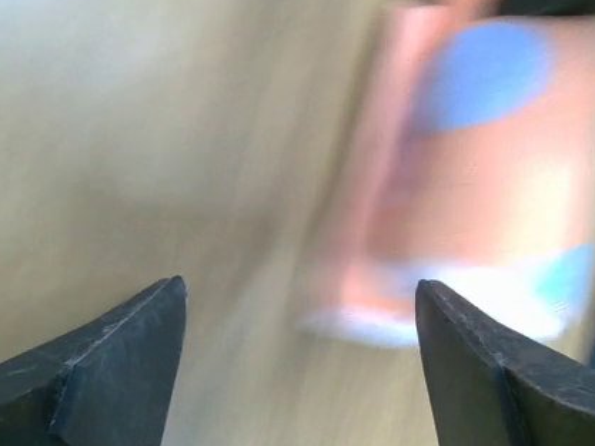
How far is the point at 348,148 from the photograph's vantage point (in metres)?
0.195

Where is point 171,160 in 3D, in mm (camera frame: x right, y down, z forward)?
(-36, -18, 161)

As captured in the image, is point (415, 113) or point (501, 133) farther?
point (415, 113)

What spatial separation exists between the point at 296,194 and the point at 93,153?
0.214 feet

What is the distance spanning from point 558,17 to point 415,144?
5.7cm

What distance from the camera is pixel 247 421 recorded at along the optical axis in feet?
0.614

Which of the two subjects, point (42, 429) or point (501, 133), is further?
point (501, 133)

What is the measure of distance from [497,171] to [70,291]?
123 millimetres

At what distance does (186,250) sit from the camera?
0.550 ft

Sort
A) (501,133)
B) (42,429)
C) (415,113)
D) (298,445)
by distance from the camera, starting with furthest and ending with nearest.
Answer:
(298,445), (415,113), (501,133), (42,429)

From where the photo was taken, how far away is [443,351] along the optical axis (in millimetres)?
120

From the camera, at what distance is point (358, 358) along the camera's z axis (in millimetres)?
211

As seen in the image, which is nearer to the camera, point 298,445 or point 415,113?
point 415,113

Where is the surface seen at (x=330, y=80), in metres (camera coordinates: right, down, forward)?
(0.011, -0.048, 0.188)

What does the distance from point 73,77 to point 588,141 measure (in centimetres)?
14.8

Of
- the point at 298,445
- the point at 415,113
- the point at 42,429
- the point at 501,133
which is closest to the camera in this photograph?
the point at 42,429

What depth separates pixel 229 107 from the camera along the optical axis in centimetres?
16.9

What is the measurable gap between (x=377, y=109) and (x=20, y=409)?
15.4 centimetres

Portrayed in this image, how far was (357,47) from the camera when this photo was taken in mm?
192

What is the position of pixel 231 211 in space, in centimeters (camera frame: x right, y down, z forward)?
(-2.0, -0.3, 17.4)

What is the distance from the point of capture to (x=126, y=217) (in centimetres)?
15.6

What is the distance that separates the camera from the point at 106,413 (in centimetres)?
9.8
